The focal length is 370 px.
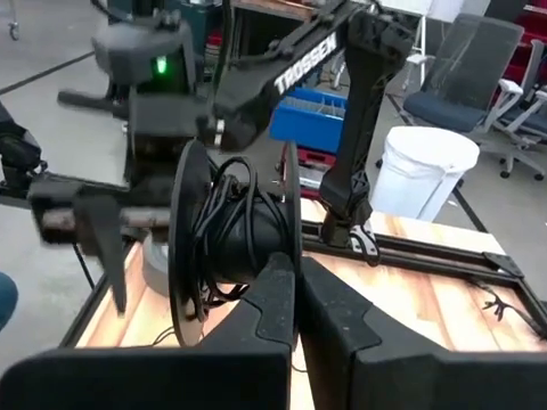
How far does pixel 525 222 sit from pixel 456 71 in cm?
121.2

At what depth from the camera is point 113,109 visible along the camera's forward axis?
286mm

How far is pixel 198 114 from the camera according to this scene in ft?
0.85

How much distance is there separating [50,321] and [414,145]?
1729 millimetres

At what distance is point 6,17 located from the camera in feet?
14.30

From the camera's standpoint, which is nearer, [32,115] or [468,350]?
[468,350]

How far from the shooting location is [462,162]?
173.4cm

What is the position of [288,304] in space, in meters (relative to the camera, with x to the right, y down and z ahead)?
(0.003, 0.020, 0.073)

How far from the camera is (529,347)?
61.1 centimetres

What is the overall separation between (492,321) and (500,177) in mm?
3070

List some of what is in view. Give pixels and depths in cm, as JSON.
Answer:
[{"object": "white bin", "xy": [418, 171], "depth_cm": 174.6}, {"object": "small black spool", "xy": [225, 232], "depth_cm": 12.0}, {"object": "wooden table", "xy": [430, 308], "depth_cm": 64.4}]

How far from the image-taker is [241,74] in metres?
0.39

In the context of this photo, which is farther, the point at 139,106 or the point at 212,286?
the point at 139,106

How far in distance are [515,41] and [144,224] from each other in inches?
117.93

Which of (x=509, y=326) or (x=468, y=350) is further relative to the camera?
(x=509, y=326)

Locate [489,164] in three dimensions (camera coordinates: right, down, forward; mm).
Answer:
(1976, -371, 3434)

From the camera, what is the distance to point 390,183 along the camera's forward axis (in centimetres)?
187.4

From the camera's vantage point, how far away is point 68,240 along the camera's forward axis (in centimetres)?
27.1
